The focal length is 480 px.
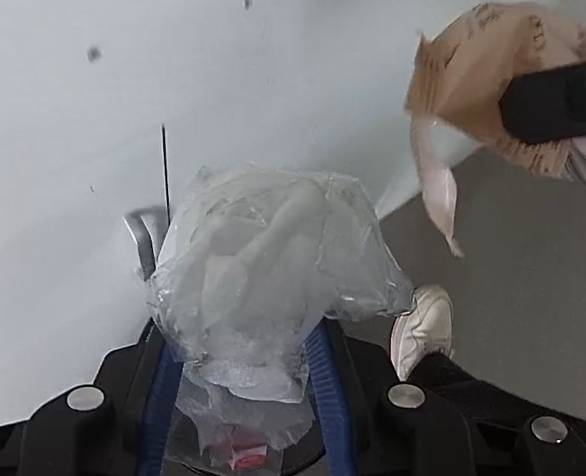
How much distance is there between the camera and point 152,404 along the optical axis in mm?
80

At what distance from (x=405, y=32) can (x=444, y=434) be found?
397mm

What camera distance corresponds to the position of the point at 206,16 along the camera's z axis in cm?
23.2

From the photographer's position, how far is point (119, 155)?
287 mm

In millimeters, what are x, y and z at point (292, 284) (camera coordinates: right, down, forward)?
(0, 9, 94)

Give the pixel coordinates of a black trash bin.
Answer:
[297,457]

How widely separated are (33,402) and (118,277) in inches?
10.59

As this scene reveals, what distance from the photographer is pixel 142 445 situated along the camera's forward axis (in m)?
0.073

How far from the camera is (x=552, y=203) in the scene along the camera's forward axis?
1.145 metres

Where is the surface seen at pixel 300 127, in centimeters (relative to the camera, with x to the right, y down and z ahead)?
(0.7, -9.9, 42.3)

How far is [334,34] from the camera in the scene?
0.328m

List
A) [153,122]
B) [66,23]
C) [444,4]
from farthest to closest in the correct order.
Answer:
[444,4] > [153,122] > [66,23]

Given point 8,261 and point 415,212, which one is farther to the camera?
point 415,212

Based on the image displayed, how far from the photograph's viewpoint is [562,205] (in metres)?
1.152

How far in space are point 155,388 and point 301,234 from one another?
0.140ft

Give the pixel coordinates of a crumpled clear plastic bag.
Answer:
(269, 258)

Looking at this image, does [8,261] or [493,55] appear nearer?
[493,55]

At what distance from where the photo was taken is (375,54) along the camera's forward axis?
397 mm
